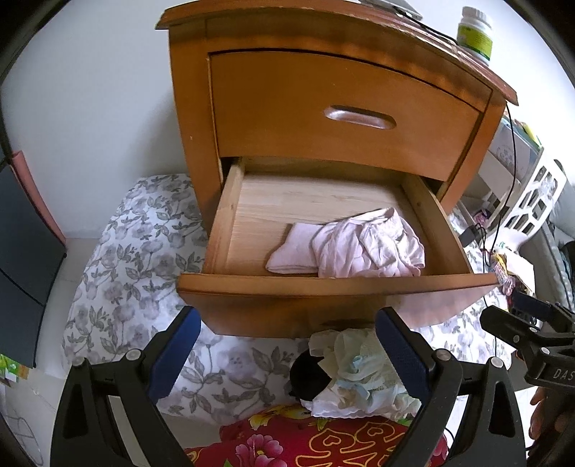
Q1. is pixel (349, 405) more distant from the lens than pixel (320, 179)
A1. no

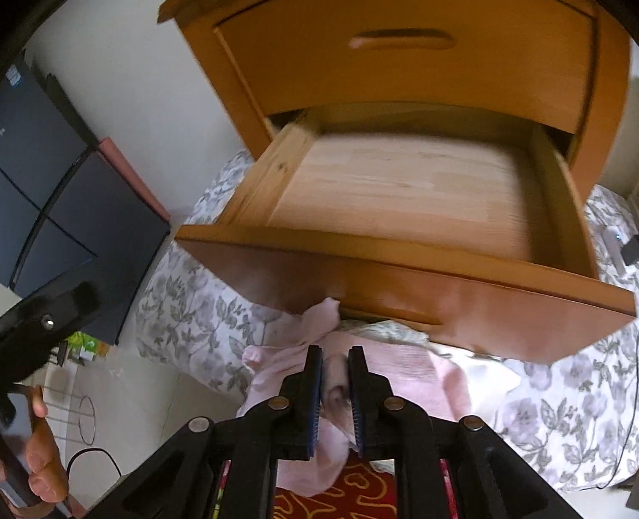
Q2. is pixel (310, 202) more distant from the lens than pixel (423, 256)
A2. yes

